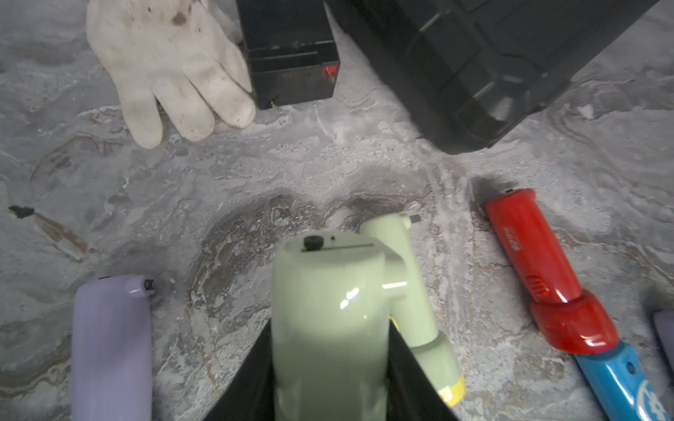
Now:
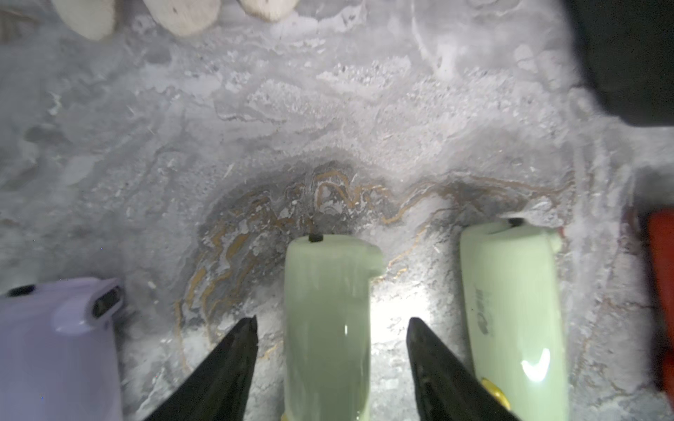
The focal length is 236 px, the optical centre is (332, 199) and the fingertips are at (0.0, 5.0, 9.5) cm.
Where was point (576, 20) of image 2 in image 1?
[409, 105]
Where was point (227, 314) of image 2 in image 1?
[219, 296]
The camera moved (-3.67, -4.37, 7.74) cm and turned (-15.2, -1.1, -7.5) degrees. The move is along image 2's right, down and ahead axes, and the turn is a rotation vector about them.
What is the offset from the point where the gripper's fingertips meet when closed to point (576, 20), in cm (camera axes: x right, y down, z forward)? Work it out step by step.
Same point in image 1: (409, 105)
Lens distortion: small
With the camera's turn undone = (409, 105) rotated by (15.2, 1.1, 7.5) degrees = (445, 35)
Parallax in x = 445 − 576 = -131 px
Pixels from centre = 445 − 332 = 113 px
Depth = (focal length × move right − pixels from centre × move ahead) / parallax = (236 × (-3.67) − 113 × 7.74) / (-131) = (-866.12 − 874.62) / (-131) = -1740.74 / (-131) = 13.3 cm
Right of the camera ≈ 13.9 cm
Down from the camera ≈ -9.5 cm
From the fingertips = (right, down, depth) − fingertips = (13.9, -9.5, 13.3) − (0.0, 5.0, 9.5) = (13.9, -14.5, 3.8) cm
Between the fingers? no
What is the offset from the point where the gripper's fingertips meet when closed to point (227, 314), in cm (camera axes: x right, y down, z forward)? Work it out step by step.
Same point in image 1: (219, 296)
Lens distortion: small
With the camera's turn undone = (219, 296) rotated by (15.2, 1.1, 7.5) degrees = (224, 214)
Parallax in y = 214 − 314 = -100 px
Pixels from centre = 214 − 199 = 15 px
Depth = (focal length × move down − pixels from centre × move ahead) / parallax = (236 × (-4.37) − 15 × 7.74) / (-100) = (-1031.32 − 116.1) / (-100) = -1147.42 / (-100) = 11.5 cm
Right of the camera ≈ -5.1 cm
Down from the camera ≈ 5.3 cm
From the fingertips = (right, down, depth) − fingertips = (-5.1, 5.3, 11.5) − (0.0, 5.0, 9.5) = (-5.1, 0.3, 2.0) cm
Between the fingers? no
